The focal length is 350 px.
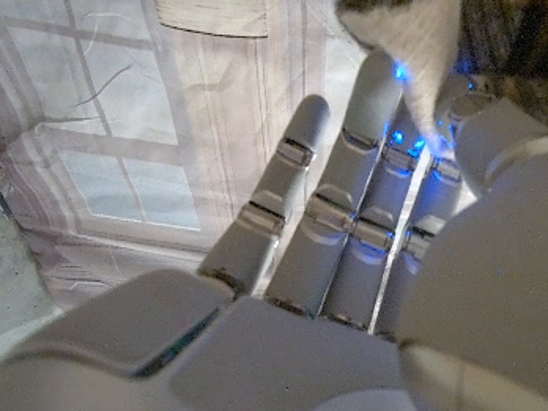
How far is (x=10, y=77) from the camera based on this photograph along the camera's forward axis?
55.1cm

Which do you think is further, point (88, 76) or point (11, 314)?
point (11, 314)

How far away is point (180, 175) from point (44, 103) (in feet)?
0.57

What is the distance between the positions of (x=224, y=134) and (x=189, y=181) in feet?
0.32

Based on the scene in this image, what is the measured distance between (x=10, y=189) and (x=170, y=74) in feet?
1.19

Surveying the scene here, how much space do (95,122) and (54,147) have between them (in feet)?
0.29

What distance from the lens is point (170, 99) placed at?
487 mm

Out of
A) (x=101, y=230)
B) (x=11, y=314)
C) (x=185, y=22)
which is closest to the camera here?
(x=185, y=22)

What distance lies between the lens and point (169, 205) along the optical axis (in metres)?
0.59

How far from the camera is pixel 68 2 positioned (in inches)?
18.33

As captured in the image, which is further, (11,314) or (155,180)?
(11,314)

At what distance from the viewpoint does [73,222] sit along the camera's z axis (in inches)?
26.78

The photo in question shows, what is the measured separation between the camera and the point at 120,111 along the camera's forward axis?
1.707 feet

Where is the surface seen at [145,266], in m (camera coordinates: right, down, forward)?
(-0.213, 0.103, 0.695)

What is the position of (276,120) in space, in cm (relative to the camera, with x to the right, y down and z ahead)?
(0.8, -9.6, 45.6)

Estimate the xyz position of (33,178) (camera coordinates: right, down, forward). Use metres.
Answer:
(-0.337, -0.031, 0.640)

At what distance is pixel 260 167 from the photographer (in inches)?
19.77

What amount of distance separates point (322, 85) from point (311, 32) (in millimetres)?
52

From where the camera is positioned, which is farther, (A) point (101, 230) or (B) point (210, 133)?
(A) point (101, 230)

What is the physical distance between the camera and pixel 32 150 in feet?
1.99

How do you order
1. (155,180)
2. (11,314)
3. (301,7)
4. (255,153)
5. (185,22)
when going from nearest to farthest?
(301,7)
(185,22)
(255,153)
(155,180)
(11,314)

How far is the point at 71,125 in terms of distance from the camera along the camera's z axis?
0.56 m

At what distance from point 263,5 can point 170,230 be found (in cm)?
35.9
